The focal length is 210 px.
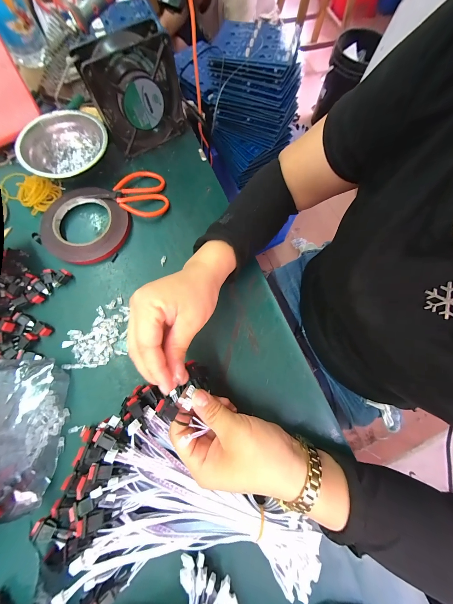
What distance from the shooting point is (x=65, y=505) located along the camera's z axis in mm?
197

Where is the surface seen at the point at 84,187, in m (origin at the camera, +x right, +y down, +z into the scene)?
(-0.223, -0.179, 0.333)

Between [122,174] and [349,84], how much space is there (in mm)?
1707

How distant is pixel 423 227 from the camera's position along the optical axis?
156mm

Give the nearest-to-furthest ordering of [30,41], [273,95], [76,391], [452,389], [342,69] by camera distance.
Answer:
1. [452,389]
2. [76,391]
3. [30,41]
4. [273,95]
5. [342,69]

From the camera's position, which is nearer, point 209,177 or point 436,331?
point 436,331

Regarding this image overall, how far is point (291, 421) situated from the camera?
0.840 feet

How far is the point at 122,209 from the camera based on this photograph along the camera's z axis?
318 mm

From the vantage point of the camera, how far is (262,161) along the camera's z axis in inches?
26.28

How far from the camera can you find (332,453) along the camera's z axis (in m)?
0.214

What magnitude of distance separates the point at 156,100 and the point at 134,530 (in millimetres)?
517

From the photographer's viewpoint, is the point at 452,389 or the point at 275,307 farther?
the point at 275,307

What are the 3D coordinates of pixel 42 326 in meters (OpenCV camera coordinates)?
(-0.229, 0.031, 0.265)

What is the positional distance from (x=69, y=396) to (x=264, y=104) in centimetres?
73.8

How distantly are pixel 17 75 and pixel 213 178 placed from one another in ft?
1.081

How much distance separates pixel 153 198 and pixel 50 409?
313 mm

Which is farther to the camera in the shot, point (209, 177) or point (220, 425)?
point (209, 177)

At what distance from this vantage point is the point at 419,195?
0.503 feet

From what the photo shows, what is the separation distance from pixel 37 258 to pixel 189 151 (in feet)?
0.972

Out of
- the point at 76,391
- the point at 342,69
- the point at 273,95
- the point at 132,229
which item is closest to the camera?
the point at 76,391

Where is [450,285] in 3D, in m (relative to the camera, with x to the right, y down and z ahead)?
(0.165, -0.012, 0.157)

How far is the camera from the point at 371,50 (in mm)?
1341

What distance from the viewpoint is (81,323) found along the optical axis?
0.278 metres
